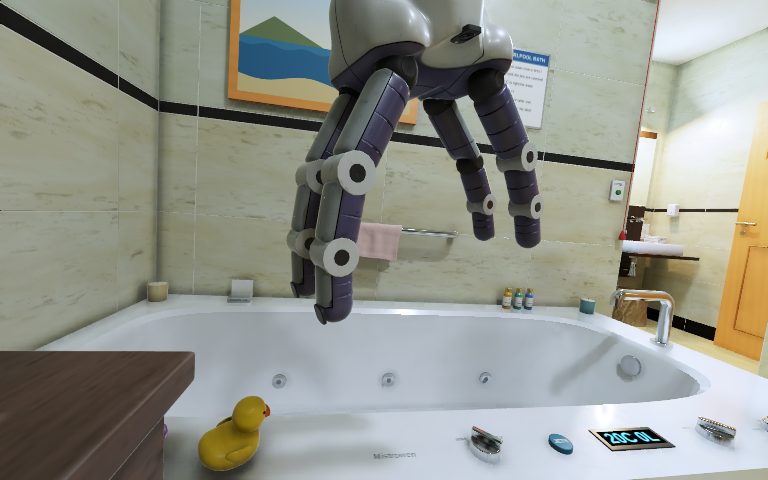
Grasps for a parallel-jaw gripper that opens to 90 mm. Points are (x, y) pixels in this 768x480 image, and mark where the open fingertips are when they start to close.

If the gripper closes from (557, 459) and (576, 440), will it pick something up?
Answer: Yes

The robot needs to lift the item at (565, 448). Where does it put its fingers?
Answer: [[553, 430], [568, 463]]

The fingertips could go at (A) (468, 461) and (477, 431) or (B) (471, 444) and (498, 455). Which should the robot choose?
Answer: A

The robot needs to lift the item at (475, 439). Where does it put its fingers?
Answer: [[467, 436], [504, 462]]

